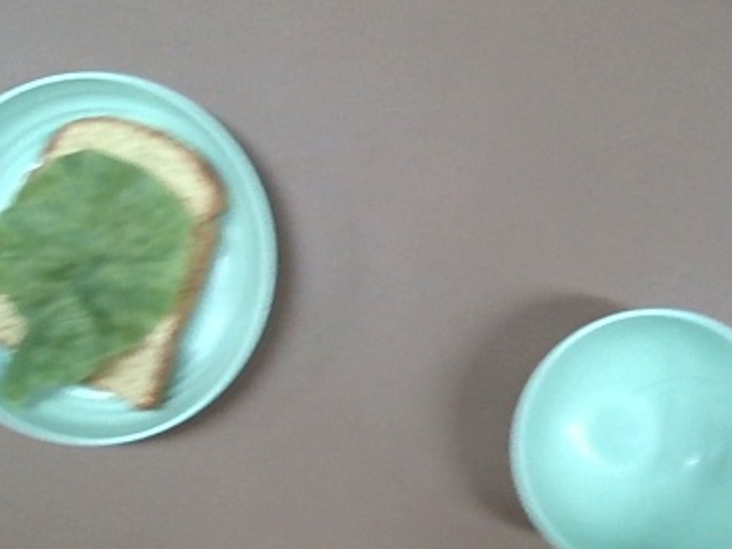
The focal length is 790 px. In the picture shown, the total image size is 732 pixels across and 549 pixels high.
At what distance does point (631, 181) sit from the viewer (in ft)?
1.42

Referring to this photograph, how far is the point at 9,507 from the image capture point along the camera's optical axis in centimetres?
45.4

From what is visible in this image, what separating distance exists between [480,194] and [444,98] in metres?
0.06

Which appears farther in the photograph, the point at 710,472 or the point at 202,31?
the point at 202,31

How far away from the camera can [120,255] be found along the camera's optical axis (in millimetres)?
421

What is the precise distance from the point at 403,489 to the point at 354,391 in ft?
0.20

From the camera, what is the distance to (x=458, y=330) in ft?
1.44

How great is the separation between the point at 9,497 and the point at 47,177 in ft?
0.61

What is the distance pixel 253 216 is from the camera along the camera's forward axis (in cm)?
43.2

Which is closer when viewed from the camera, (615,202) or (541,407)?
(541,407)

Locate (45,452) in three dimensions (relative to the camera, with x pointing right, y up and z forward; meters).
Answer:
(-0.185, -0.103, 0.454)

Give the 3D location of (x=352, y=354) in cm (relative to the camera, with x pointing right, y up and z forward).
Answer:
(-0.7, -4.6, 44.2)

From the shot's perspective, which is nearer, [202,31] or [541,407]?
[541,407]

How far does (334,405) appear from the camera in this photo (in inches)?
17.38

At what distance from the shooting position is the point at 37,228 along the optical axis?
1.404 ft

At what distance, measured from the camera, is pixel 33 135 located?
1.464 feet

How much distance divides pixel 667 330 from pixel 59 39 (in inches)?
14.52

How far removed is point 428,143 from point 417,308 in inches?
3.59

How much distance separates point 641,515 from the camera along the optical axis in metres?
0.41

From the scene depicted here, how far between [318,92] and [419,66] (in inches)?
2.29

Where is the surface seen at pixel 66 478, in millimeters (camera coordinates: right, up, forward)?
(-173, -118, 452)

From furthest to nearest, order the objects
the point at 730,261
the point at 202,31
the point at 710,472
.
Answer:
the point at 202,31 > the point at 730,261 > the point at 710,472

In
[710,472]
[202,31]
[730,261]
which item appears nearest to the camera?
[710,472]
